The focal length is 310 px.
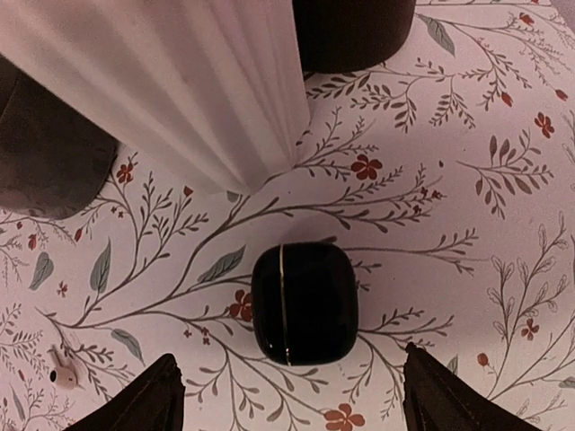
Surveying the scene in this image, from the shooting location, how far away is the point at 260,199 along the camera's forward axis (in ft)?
0.499

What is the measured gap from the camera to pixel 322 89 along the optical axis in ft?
0.530

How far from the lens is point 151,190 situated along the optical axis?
161mm

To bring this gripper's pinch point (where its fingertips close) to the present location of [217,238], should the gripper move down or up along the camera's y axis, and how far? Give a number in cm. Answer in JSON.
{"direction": "up", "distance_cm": 4.0}

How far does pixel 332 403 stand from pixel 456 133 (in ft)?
0.506

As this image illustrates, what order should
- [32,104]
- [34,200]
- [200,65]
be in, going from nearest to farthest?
[200,65], [32,104], [34,200]

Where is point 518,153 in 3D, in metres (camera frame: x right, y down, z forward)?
(0.133, -0.034, 0.140)

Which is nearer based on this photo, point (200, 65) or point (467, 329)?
point (200, 65)

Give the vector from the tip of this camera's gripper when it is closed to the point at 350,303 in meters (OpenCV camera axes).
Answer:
(0.024, -0.016, 0.024)

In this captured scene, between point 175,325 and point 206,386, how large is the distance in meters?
0.035

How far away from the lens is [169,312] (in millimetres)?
145

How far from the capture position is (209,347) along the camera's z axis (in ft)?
0.457

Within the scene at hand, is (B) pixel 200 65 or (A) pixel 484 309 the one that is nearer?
(B) pixel 200 65

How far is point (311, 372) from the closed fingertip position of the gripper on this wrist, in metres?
0.045

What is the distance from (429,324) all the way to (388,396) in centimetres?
4.0

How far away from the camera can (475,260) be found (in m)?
0.133

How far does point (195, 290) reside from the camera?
0.480ft

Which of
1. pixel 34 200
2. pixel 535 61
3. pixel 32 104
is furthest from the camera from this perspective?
pixel 535 61

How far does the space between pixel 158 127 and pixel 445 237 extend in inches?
5.22

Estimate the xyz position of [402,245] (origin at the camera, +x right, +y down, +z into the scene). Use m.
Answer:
(0.054, 0.015, 0.139)

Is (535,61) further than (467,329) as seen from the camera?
Yes

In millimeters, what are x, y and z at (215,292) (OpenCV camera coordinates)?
(-36, 39, 145)

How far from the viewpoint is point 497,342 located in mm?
122

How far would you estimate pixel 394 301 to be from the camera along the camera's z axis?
134 millimetres

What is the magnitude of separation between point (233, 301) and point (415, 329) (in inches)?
3.50

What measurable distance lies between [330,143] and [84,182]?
13.9 cm

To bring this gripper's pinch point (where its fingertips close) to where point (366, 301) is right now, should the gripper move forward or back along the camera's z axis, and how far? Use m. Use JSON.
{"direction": "forward", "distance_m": 0.043}
